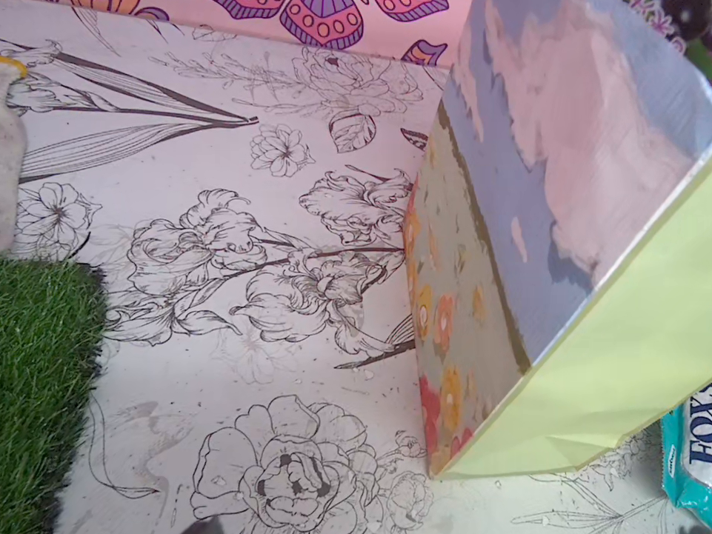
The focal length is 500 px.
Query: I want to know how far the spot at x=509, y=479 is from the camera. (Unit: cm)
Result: 32.0 cm.
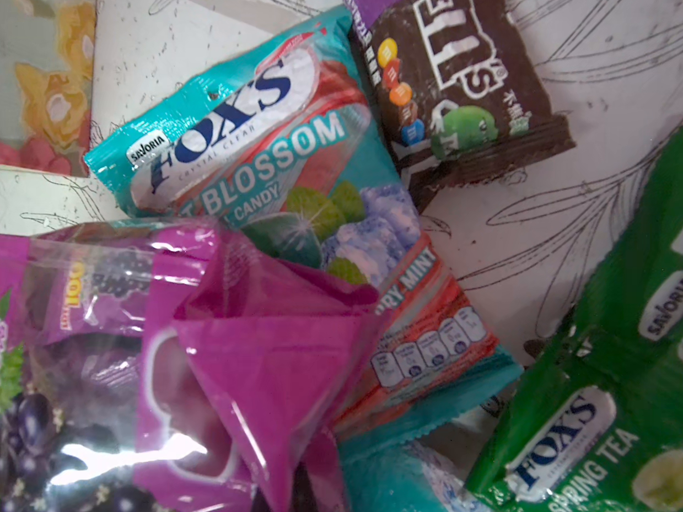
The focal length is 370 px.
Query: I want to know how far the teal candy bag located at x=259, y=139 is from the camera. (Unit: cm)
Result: 14.1 cm.
